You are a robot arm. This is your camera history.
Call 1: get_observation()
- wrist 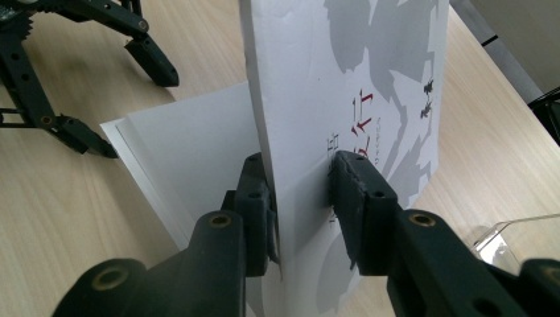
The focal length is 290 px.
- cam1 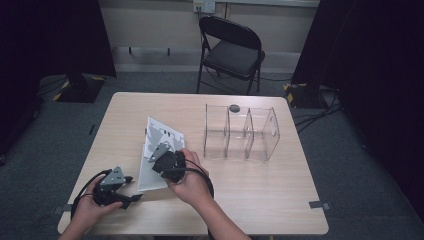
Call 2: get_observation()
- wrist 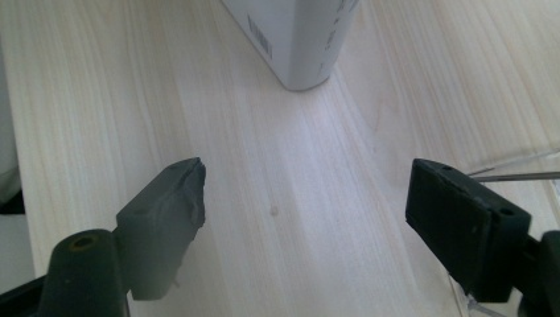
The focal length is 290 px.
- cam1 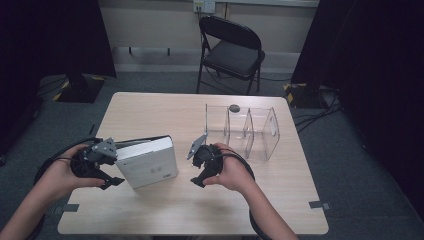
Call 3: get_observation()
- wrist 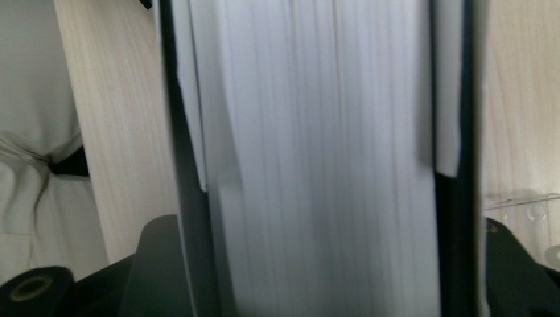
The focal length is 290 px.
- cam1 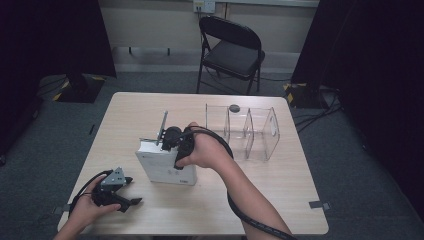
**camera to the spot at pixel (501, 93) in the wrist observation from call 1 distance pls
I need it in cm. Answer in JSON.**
{"value_cm": 37.4}

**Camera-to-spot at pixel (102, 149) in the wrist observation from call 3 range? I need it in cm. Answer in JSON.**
{"value_cm": 24.2}

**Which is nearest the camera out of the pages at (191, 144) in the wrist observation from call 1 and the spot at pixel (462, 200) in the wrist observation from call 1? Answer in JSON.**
{"value": "pages at (191, 144) in the wrist observation from call 1"}

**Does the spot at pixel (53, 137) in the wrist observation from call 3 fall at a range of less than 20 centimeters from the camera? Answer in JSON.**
{"value": false}

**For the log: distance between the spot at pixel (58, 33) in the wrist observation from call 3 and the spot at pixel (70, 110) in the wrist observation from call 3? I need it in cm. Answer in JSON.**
{"value_cm": 8.2}

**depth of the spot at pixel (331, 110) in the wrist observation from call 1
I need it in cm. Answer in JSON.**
{"value_cm": 9.9}

